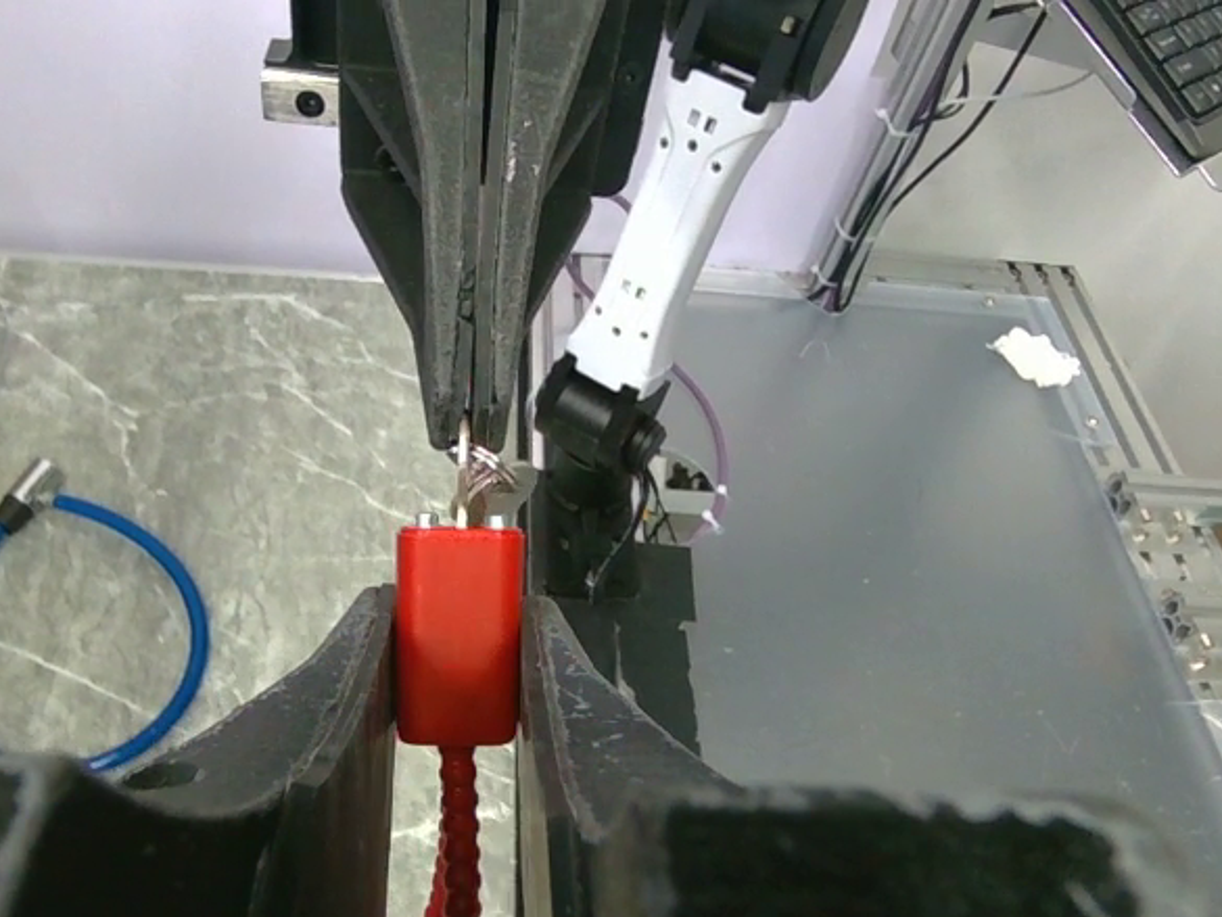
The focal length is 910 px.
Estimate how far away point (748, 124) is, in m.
0.490
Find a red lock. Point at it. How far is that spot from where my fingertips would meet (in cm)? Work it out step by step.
Where the fingertips would meet: at (470, 613), depth ≈ 14.9 cm
Red lock: at (456, 617), depth ≈ 12.2 cm
Forward = object depth - fingertip depth = 12.2 - 14.9 = -2.7 cm
Right of the fingertips ≈ -0.1 cm
Down from the fingertips ≈ -0.3 cm
Distance = √(forward² + right² + down²) = √((-2.7)² + (-0.1)² + (-0.3)²) = 2.7 cm
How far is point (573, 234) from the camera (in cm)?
17.8
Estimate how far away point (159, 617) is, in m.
0.645
